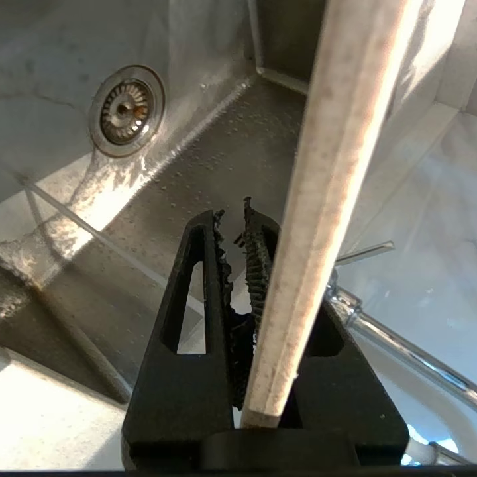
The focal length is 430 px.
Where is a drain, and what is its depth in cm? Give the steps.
Location: (126, 114)
Opposite edges: (112, 155), (142, 66)
Apparent size = √((142 - 112)² + (155 - 66)²) = 94 px
Physical size ≈ 11.6 cm
Depth = focal length × physical size / apparent size = 430 × 11.6 / 94 = 53.1 cm
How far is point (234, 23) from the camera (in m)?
0.591
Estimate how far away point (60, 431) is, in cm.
36.6
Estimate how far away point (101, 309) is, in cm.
53.5
